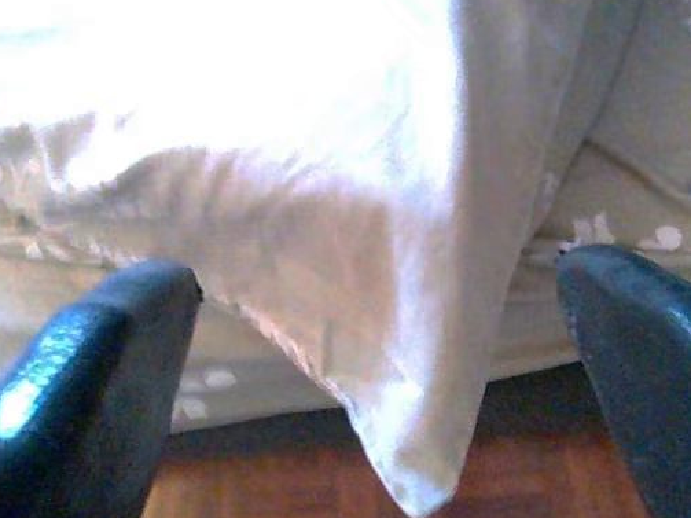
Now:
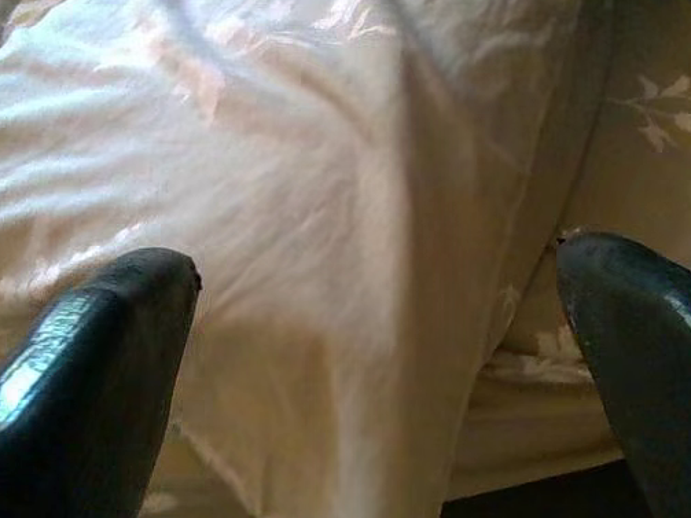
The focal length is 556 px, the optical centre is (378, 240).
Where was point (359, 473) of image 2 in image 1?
[418, 328]
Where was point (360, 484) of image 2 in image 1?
[420, 338]
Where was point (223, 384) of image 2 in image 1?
[287, 257]
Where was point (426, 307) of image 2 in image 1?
[480, 179]
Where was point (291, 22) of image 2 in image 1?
out of view
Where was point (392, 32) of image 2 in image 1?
out of view
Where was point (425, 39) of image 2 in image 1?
out of view
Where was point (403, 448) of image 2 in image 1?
[459, 306]
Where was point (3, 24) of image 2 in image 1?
out of view
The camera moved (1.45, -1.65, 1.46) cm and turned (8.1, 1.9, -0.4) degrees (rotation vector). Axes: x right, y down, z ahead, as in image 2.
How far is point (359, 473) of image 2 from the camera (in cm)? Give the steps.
Same point in image 1: (418, 328)
Lens distortion: small
With the camera's turn undone = (418, 328) rotated by (-8.1, -1.9, 0.4) degrees = (400, 411)
Parallax in y = 411 − 473 = -62 px
Pixels from centre = 411 − 240 = 171 px
Depth = (focal length × move down − pixels from centre × move ahead) / parallax = (556 × (-1.65) − 171 × 1.46) / (-62) = (-917.4 − 249.66) / (-62) = -1167.06 / (-62) = 18.8 cm
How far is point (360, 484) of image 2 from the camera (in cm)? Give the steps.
Same point in image 1: (420, 338)
Lens distortion: small
With the camera's turn undone = (420, 338) rotated by (-8.1, -1.9, 0.4) degrees = (402, 422)
Parallax in y = 422 − 484 = -62 px
Pixels from centre = 422 − 240 = 182 px
Depth = (focal length × move down − pixels from centre × move ahead) / parallax = (556 × (-1.65) − 182 × 1.46) / (-62) = (-917.4 − 265.72) / (-62) = -1183.12 / (-62) = 19.1 cm
